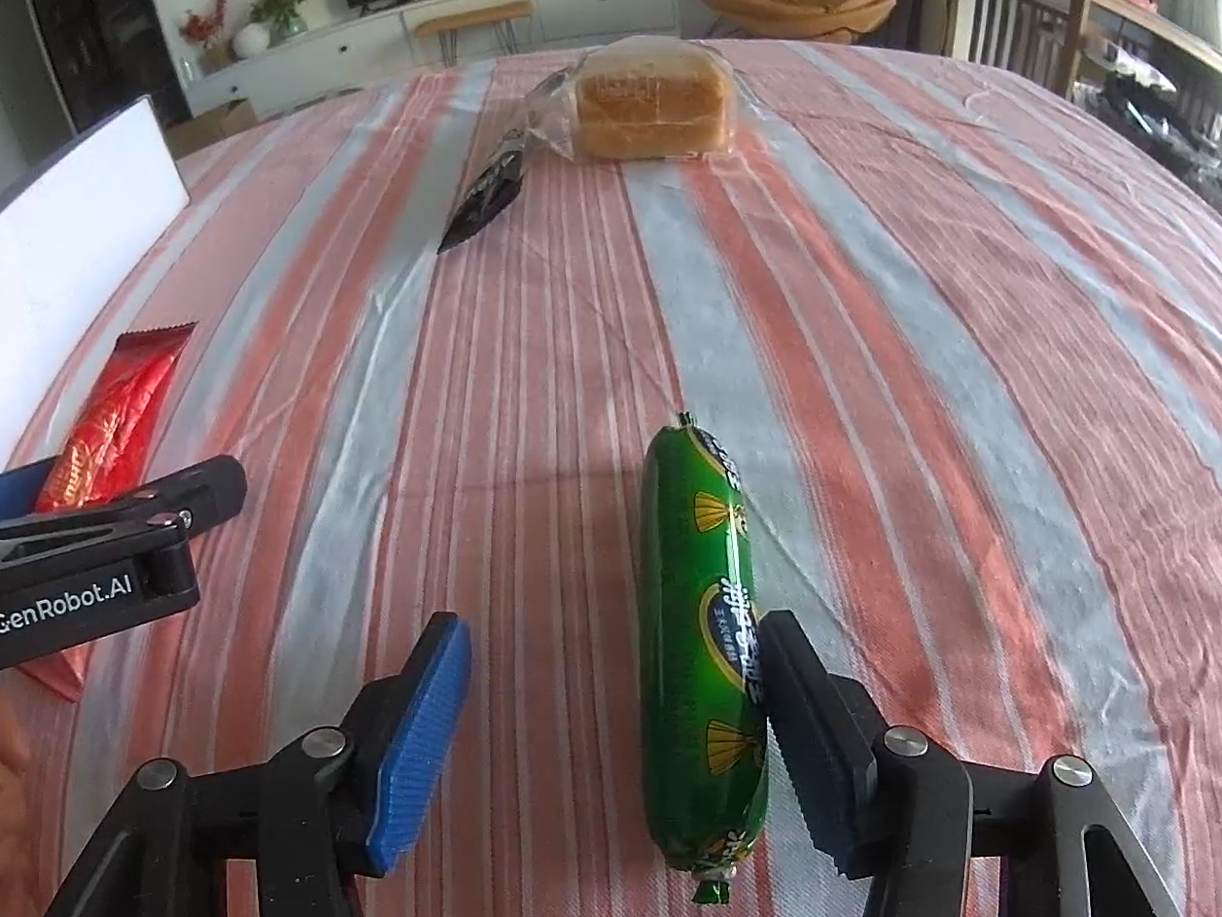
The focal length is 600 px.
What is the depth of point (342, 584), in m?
0.134
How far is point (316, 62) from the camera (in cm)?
194.4
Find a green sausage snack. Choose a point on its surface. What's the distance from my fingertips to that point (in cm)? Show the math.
Where the fingertips would meet: at (609, 634), depth: about 12.9 cm
Green sausage snack: at (703, 720), depth: about 9.0 cm
Ahead = object depth - fingertip depth = 9.0 - 12.9 = -3.9 cm
Right of the fingertips: about 1.5 cm
Down from the fingertips: about 0.4 cm
Straight-line distance = sqrt(ahead^2 + right^2 + down^2) = sqrt((-3.9)^2 + 1.5^2 + 0.4^2) = 4.2 cm
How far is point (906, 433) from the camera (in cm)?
14.6
